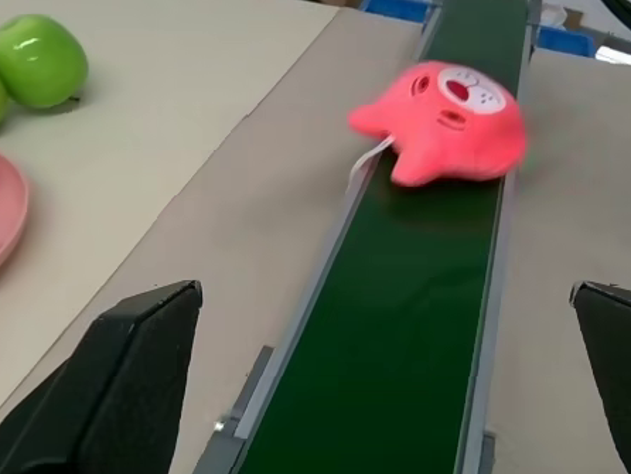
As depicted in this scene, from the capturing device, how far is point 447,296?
10.38 inches

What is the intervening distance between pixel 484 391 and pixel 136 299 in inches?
6.93

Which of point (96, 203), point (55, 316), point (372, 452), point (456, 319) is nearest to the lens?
point (372, 452)

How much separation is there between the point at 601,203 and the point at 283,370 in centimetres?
32.4

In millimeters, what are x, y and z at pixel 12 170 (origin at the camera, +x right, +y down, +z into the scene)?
(-208, -46, 392)

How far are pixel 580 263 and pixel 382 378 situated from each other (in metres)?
0.219

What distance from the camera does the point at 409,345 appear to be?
24.2 centimetres

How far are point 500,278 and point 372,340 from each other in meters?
0.078

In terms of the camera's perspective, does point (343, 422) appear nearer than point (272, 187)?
Yes

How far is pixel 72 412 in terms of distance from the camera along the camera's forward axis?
0.063 m

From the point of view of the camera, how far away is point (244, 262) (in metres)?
0.364

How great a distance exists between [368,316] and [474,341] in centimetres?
4.9

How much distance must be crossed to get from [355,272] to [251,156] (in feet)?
0.688

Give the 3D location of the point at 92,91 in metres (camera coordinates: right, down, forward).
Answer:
(-0.201, -0.132, 0.517)

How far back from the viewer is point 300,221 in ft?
1.298

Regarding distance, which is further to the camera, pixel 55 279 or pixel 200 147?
pixel 200 147

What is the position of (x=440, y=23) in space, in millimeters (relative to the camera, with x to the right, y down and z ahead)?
(115, -195, 514)

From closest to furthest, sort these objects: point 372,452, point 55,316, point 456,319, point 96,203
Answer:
point 372,452
point 456,319
point 55,316
point 96,203

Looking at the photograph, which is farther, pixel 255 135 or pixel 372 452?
pixel 255 135

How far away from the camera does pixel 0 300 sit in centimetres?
33.3

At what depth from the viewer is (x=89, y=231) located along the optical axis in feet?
1.253

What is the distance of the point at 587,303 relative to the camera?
0.314 feet

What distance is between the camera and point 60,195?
409mm
